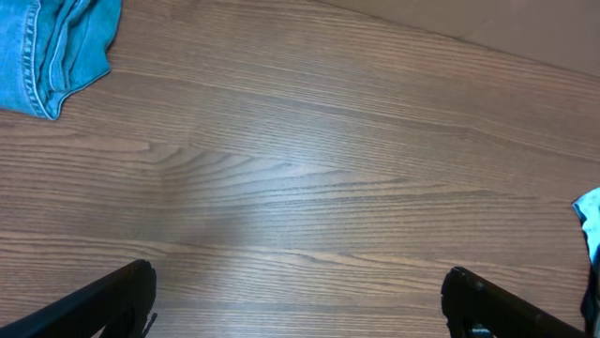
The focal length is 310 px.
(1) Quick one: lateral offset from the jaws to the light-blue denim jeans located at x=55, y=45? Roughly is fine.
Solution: left 0.28 metres
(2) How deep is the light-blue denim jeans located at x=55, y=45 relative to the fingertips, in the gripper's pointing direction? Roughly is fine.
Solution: approx. 0.30 metres
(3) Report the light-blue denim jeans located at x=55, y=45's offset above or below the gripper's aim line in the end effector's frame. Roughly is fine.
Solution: up 0.05 metres
